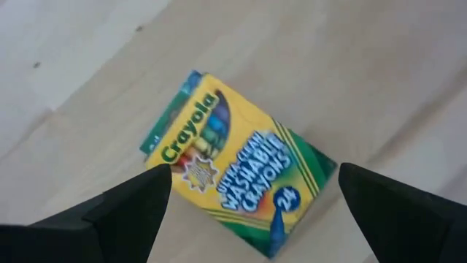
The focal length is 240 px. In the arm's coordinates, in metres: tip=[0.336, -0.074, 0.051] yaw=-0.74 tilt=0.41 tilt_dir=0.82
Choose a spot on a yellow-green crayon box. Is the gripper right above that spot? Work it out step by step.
Yellow-green crayon box: pixel (241, 175)
Spot straight below the gripper: (252, 168)
Gap right in the picture ~ -0.007 m
Gap up in the picture ~ -0.005 m
Picture right, in the arm's axes = (cos(yaw), sin(yaw)) = (cos(-0.74), sin(-0.74)) = (0.738, -0.674)
Picture up, in the arm's axes = (-sin(yaw), cos(yaw)) = (0.674, 0.738)
Move = gap right * picture right + gap up * picture up = -0.007 * (0.738, -0.674) + (-0.005) * (0.674, 0.738) = (-0.009, 0.001) m
Goal = tip + move = (0.336, -0.074) + (-0.009, 0.001) = (0.327, -0.073) m
Distance to move = sqrt((-0.009)**2 + 0.001**2) = 0.009 m
Lined up (within 0.02 m)? 0.009 < 0.02, so yes
